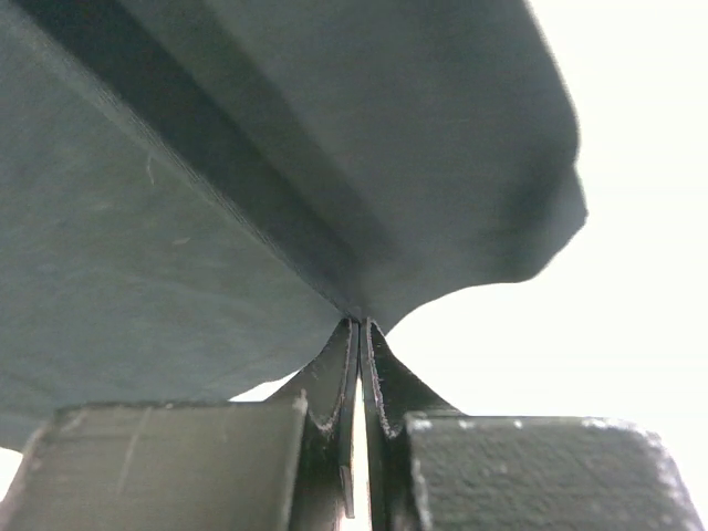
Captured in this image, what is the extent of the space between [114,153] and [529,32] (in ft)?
0.42

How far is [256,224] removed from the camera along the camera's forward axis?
0.529 ft

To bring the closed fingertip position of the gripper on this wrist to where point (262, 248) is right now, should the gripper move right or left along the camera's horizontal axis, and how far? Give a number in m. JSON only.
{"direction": "left", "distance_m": 0.038}

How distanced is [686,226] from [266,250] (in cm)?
16.9

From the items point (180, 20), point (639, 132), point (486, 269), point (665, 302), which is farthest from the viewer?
point (665, 302)

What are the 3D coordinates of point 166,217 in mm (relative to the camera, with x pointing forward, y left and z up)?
(156, 71, 20)

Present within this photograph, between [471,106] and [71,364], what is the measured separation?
21.9cm

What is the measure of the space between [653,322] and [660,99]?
13.1 centimetres

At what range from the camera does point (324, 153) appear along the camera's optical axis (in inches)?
5.63

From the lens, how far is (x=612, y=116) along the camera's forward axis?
0.450ft

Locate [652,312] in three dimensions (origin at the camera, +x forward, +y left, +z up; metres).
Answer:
(0.214, -0.144, -0.020)

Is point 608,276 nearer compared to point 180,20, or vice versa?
point 180,20

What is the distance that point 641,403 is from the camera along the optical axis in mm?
286

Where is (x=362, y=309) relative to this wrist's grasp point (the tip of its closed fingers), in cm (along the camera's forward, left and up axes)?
(4.8, -0.1, 0.1)

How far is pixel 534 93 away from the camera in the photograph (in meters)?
0.13

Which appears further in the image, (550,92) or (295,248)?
(295,248)

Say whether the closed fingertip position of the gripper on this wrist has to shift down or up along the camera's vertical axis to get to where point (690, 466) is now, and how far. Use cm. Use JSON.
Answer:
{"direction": "down", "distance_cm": 10.6}

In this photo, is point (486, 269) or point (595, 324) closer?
point (486, 269)

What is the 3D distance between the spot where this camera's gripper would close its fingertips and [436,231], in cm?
4.9

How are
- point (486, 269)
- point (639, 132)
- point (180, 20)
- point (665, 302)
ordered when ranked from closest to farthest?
point (180, 20) → point (639, 132) → point (486, 269) → point (665, 302)

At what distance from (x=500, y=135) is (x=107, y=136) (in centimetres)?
12.4

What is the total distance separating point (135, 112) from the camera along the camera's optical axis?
12.8cm

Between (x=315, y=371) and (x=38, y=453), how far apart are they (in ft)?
0.21

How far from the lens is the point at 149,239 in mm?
163

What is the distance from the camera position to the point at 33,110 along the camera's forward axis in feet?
0.41

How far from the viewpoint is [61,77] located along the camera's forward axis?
12.0 centimetres

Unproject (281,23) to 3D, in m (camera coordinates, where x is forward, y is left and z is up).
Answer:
(0.114, 0.022, 0.066)
